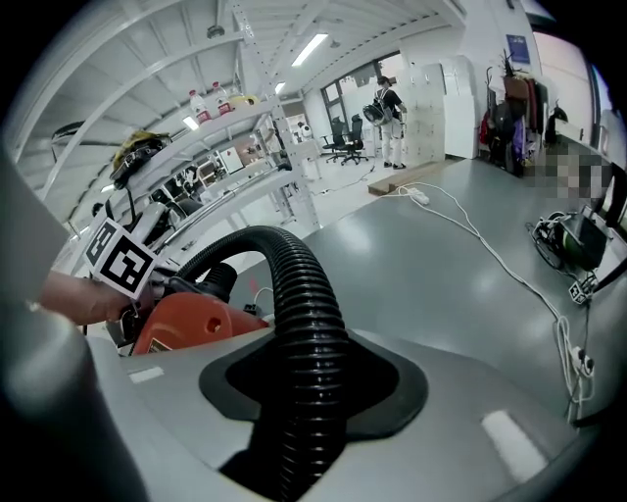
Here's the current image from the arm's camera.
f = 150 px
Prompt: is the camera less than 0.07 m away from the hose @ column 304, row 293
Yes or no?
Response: no

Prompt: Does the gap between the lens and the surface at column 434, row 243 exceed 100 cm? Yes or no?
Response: no

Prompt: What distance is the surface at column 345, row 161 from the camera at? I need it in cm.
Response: 339.7

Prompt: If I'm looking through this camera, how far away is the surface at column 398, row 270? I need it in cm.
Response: 55.4

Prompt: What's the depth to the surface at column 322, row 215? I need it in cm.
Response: 168.9

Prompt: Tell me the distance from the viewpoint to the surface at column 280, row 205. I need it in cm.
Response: 140.3

